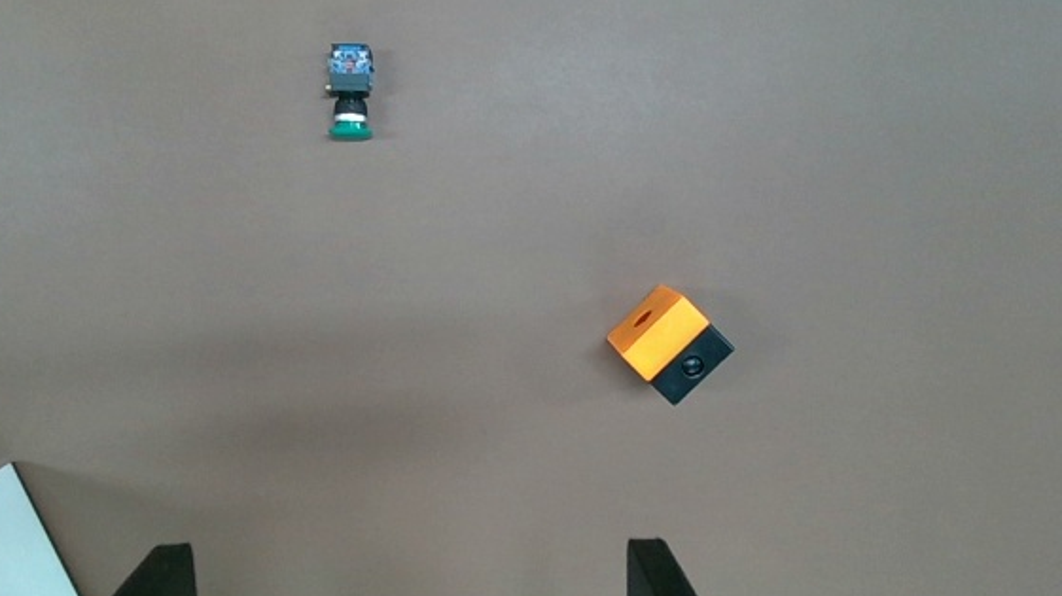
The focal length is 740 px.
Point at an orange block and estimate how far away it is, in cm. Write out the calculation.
Pixel: (659, 330)
Endpoints: (626, 361), (689, 301)
Size in pixels = sqrt((689 - 626)^2 + (361 - 301)^2) = 87 px
Physical size ≈ 7.2 cm
Depth = focal length * physical size / size in pixels = 740 * 7.2 / 87 = 61.2 cm
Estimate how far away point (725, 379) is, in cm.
69.2
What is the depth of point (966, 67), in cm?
64.5
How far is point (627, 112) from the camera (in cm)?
65.7
